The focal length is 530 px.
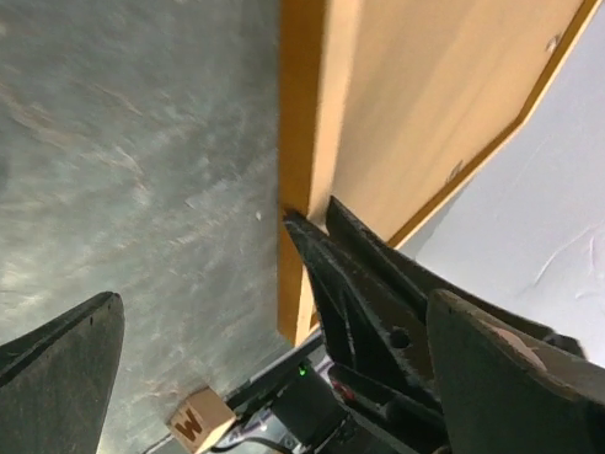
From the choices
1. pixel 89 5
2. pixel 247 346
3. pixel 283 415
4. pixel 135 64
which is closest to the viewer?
pixel 89 5

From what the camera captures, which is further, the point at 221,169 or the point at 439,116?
the point at 439,116

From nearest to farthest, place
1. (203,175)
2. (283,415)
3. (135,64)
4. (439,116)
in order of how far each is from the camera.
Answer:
(135,64) → (203,175) → (439,116) → (283,415)

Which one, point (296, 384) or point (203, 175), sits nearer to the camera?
point (203, 175)

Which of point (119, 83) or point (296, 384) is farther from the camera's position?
point (296, 384)

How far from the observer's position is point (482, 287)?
72.9cm

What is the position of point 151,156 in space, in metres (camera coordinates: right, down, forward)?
(-0.047, -0.022, 0.164)

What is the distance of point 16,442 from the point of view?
0.278 ft

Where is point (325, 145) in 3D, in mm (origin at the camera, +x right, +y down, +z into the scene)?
(9, -33, 217)

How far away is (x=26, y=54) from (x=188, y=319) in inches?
7.29

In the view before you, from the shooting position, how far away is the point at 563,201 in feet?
2.12

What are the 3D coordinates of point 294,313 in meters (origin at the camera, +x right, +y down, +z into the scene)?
(-0.006, 0.057, 0.351)

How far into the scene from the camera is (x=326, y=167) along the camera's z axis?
0.23m

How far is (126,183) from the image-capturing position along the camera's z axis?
16.3 centimetres

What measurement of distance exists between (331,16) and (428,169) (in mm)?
289

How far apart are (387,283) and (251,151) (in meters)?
0.09

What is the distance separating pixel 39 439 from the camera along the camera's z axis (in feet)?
0.30

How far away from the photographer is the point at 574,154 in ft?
2.06

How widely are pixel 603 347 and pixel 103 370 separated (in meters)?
0.69

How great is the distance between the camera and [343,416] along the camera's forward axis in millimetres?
509

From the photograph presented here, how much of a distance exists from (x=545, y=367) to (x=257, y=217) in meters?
0.18

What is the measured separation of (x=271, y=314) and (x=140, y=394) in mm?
117

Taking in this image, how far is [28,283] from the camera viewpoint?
15.9 cm
